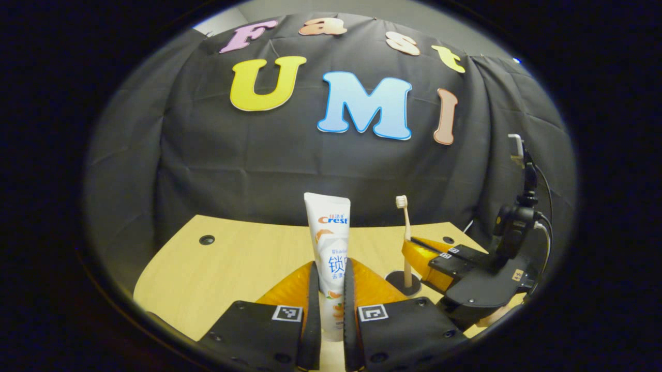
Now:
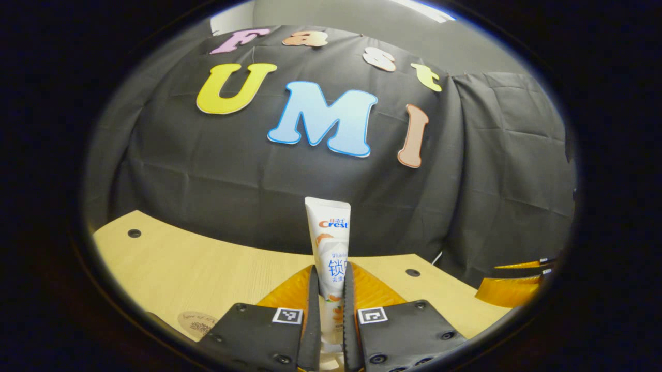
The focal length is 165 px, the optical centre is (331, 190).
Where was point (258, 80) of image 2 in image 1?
[291, 73]
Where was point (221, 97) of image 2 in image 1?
[258, 94]
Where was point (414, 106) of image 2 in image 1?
[444, 90]
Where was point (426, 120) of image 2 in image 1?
[455, 101]
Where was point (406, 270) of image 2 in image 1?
[443, 238]
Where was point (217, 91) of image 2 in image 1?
[251, 88]
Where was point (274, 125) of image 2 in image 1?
[322, 116]
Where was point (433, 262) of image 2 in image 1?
[465, 230]
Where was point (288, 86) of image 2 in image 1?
[325, 77]
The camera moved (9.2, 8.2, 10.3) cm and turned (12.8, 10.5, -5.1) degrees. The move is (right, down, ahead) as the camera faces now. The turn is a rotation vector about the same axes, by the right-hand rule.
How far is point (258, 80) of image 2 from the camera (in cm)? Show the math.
Same point in image 1: (291, 73)
Lens distortion: too large to triangulate
Depth by eye ~ 54.0 cm
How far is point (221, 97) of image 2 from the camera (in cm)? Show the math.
Same point in image 1: (258, 94)
Lens distortion: too large to triangulate
Depth by eye ~ 50.4 cm
